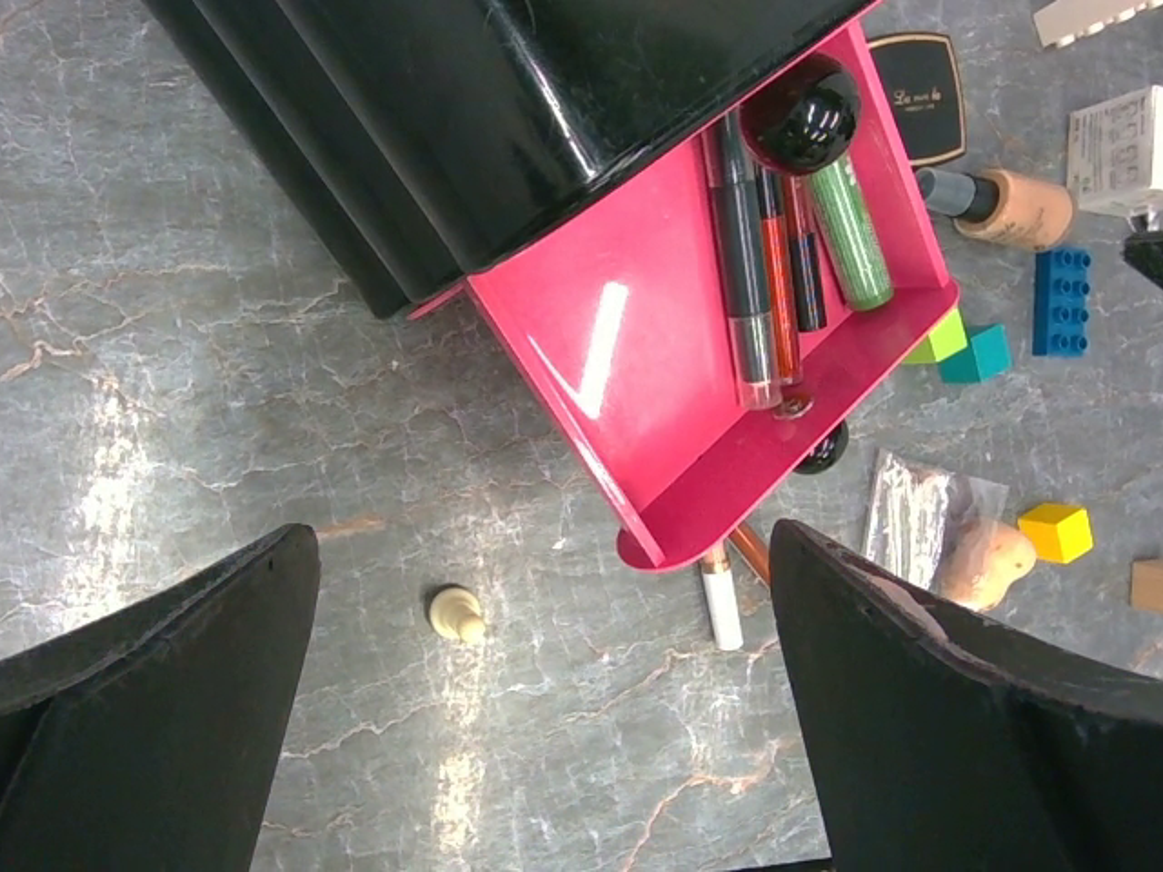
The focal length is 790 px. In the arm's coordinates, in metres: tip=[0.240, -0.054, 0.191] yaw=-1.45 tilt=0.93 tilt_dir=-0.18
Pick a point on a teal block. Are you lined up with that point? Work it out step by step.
Teal block: at (969, 367)
Going straight down, the gripper lands at: (379, 481)
Offset right in the image ≈ 0.306 m
Offset up in the image ≈ 0.051 m
Image right, in the arm's axes = (cos(yaw), sin(yaw)) = (cos(-1.45), sin(-1.45)) = (0.121, -0.993)
Image up, in the arm's axes = (-sin(yaw), cos(yaw)) = (0.993, 0.121)
Move = offset right * image right + offset up * image up = 0.306 * (0.121, -0.993) + 0.051 * (0.993, 0.121) = (0.088, -0.298) m
New position = tip + move = (0.240, -0.054) + (0.088, -0.298) = (0.328, -0.352) m
Distance to move = sqrt(0.088^2 + (-0.298)^2) = 0.311 m
Lined up (within 0.02 m)? 0.311 >= 0.02, so no
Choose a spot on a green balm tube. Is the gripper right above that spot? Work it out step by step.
Green balm tube: at (840, 186)
Going straight down, the gripper lands at: (379, 481)
Offset right in the image ≈ 0.161 m
Offset up in the image ≈ 0.112 m
Image right, in the arm's axes = (cos(yaw), sin(yaw)) = (cos(-1.45), sin(-1.45)) = (0.121, -0.993)
Image up, in the arm's axes = (-sin(yaw), cos(yaw)) = (0.993, 0.121)
Move = offset right * image right + offset up * image up = 0.161 * (0.121, -0.993) + 0.112 * (0.993, 0.121) = (0.131, -0.146) m
New position = tip + move = (0.240, -0.054) + (0.131, -0.146) = (0.371, -0.200) m
Distance to move = sqrt(0.131^2 + (-0.146)^2) = 0.196 m
Lined up (within 0.02 m)? 0.196 >= 0.02, so no
